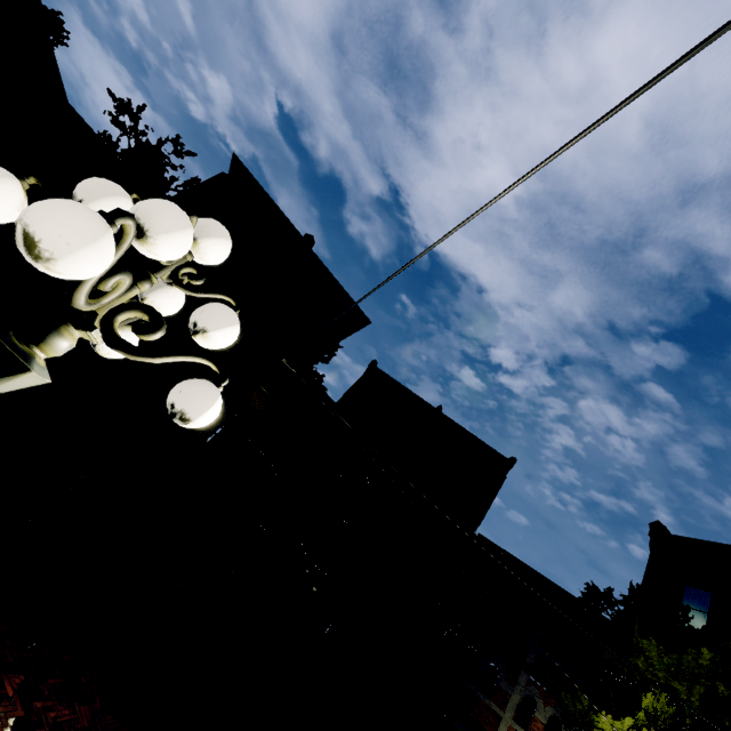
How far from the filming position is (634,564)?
77.2 m

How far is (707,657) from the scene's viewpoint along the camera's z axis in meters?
10.9

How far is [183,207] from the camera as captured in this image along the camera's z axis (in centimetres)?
1340

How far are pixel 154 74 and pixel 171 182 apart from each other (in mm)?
93112

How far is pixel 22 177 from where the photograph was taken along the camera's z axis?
64.7 inches

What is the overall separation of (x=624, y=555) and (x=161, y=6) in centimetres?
15129

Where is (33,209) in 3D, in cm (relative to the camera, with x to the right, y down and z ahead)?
(-97, -45, 107)

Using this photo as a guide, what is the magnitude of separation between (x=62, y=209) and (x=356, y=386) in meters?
22.0

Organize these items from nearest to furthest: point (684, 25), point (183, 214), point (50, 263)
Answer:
1. point (50, 263)
2. point (183, 214)
3. point (684, 25)

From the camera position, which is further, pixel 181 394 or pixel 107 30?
pixel 107 30

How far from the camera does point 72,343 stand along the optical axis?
1624 mm

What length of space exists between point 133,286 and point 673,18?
126984 millimetres

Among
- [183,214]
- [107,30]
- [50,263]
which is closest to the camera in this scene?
[50,263]

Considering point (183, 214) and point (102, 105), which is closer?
point (183, 214)

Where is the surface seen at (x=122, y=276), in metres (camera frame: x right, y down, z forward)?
(-1.05, -0.38, 1.58)

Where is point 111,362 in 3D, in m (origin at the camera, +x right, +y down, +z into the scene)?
(-10.96, -0.12, 15.76)

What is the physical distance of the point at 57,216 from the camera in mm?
1070

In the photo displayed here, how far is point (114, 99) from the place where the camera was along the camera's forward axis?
12.0m

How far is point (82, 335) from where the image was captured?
1674 mm

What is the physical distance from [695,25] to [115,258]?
127575 mm

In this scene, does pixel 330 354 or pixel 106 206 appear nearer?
pixel 106 206

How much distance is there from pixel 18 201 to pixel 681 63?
282 centimetres

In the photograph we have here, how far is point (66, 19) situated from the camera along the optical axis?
2790 inches
